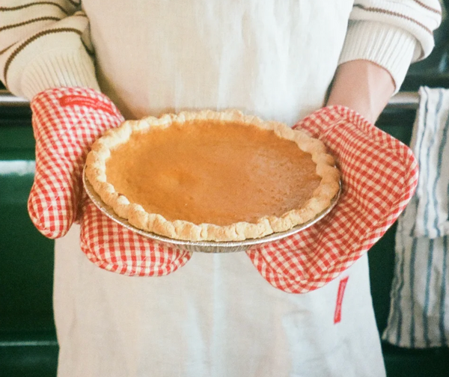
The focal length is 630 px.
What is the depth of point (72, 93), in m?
0.647
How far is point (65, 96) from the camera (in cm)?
64.4
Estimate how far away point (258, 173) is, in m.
0.642
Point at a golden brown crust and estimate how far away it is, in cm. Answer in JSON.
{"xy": [211, 229], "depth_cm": 56.3}
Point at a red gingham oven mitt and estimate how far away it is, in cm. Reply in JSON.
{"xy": [66, 191], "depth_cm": 59.4}
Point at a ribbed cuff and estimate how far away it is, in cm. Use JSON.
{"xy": [50, 70], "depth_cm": 68.7}
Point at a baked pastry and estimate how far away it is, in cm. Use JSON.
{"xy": [211, 175], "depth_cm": 63.4}
